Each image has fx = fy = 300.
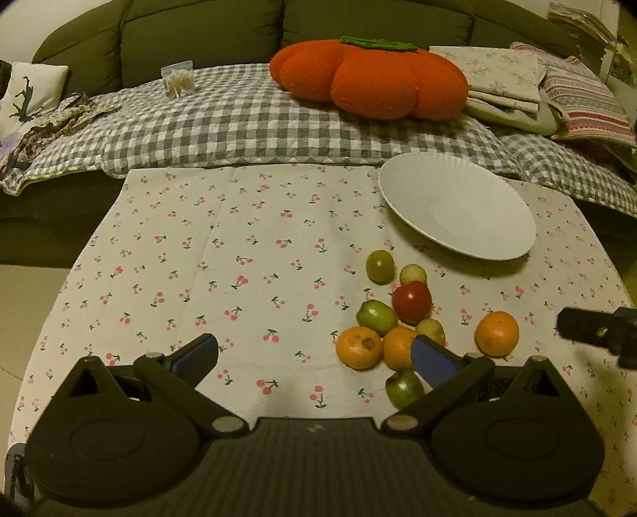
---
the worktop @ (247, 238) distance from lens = 0.325 m
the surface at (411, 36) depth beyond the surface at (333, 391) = 0.425 m
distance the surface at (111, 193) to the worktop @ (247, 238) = 0.330 m
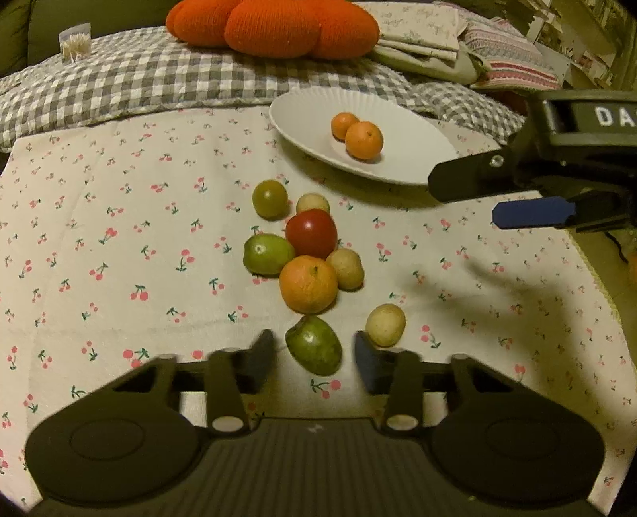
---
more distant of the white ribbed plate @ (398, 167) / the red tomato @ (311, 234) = the white ribbed plate
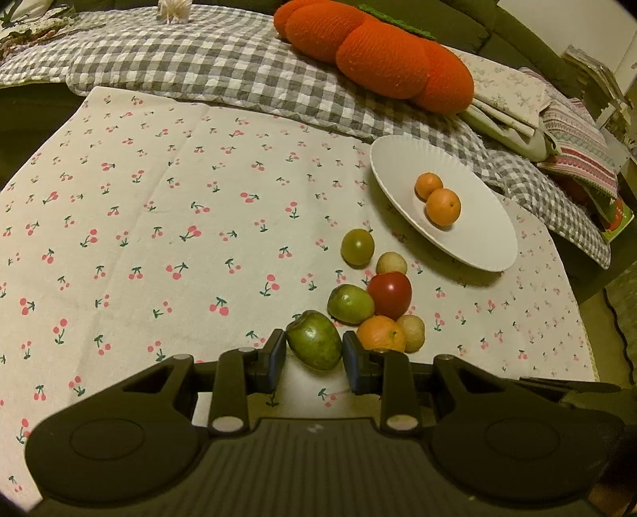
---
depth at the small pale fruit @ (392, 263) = 0.244 m
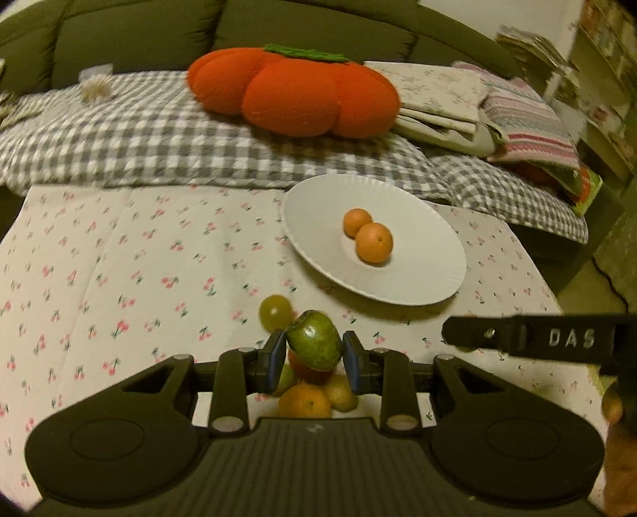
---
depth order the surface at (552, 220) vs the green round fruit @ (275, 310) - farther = the surface at (552, 220)
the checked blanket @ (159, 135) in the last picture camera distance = 0.334 m
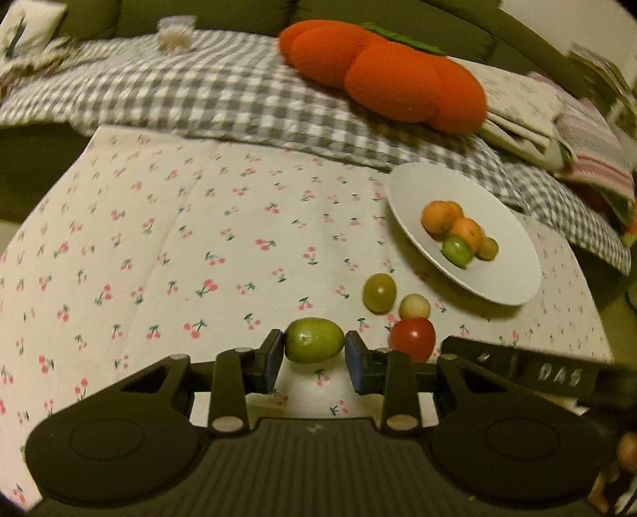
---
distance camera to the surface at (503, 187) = 0.393 m
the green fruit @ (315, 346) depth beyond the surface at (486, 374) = 0.071 m
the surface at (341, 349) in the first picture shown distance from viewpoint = 0.222 m
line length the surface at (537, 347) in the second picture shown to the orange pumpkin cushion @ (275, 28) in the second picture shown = 0.456 m
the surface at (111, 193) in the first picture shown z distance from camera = 0.435 m
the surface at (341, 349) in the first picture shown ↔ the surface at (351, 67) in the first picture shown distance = 0.375 m
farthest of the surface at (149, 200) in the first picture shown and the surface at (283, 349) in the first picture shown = the surface at (149, 200) in the first picture shown
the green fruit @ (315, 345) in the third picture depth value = 0.145 m
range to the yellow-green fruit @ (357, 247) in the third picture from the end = 0.240 m
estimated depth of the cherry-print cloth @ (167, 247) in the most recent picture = 0.233 m
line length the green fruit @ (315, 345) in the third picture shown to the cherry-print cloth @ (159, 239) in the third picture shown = 0.149 m
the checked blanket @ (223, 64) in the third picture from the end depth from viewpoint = 0.311 m
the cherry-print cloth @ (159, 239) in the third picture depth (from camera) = 0.208 m
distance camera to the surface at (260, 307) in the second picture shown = 0.185 m
